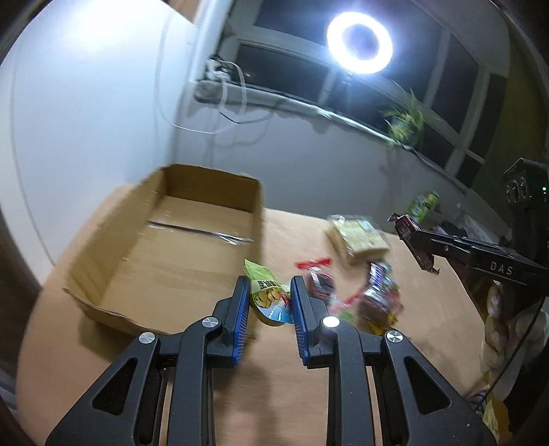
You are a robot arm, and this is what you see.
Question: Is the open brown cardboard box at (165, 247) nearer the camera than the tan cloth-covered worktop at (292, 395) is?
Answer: no

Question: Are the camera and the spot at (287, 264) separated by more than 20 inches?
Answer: no

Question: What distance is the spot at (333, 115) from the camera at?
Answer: 64.7 centimetres

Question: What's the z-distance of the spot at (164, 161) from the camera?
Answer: 60.4 centimetres

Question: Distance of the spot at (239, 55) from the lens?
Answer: 103.3 centimetres

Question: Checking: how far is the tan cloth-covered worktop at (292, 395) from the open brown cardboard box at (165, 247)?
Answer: 22.4 centimetres

